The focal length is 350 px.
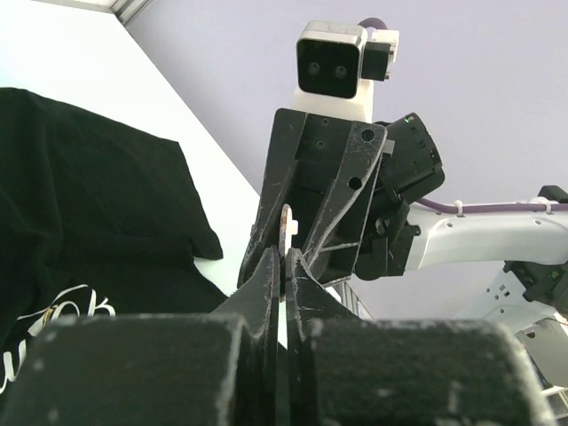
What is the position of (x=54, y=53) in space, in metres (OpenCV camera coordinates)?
(-0.268, -0.187, 0.395)

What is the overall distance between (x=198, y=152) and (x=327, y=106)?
372mm

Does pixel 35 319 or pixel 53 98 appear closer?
pixel 35 319

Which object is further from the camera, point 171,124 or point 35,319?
point 171,124

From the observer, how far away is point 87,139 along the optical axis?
0.360 metres

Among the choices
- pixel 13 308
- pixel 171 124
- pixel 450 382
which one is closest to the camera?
pixel 450 382

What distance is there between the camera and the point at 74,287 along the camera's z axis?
252mm

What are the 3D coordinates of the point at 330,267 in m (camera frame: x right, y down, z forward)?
(0.028, 0.034, 0.226)

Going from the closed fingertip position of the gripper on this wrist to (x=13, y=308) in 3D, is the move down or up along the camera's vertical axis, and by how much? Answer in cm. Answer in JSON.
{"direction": "down", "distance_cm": 4.0}

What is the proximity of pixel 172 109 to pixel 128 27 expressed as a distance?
8.11 inches

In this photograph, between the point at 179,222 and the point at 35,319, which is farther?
the point at 179,222

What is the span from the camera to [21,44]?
359mm

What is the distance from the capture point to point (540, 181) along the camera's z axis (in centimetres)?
68.5

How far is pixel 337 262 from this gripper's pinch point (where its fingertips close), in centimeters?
8.7

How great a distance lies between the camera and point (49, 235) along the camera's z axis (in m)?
0.238

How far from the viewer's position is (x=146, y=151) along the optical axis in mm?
440

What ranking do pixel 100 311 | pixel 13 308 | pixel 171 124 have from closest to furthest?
1. pixel 13 308
2. pixel 100 311
3. pixel 171 124

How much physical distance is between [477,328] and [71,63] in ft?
1.664

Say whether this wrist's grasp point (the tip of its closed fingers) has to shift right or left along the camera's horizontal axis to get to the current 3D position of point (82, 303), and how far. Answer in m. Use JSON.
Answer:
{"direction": "left", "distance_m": 0.149}

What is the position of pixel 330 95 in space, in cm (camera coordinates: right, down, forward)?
(3.1, -8.5, 24.3)

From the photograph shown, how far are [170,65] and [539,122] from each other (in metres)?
0.699

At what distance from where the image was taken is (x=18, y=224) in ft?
0.749

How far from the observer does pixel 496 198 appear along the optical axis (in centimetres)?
71.1

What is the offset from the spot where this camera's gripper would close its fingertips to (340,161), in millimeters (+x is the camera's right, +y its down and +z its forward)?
(36, -52, 70)

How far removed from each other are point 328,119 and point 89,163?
254mm

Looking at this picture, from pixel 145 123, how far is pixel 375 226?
35.0cm

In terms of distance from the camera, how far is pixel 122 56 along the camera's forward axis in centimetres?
52.6
